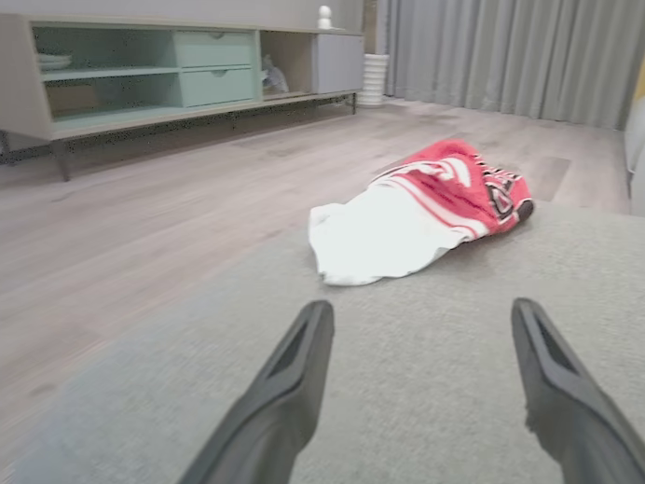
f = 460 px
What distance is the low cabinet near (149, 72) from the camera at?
Looks like 194.0 centimeters.

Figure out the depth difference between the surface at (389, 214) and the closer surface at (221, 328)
Something like 6.7 centimeters.

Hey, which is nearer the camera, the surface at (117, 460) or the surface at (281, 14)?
Should be the surface at (117, 460).

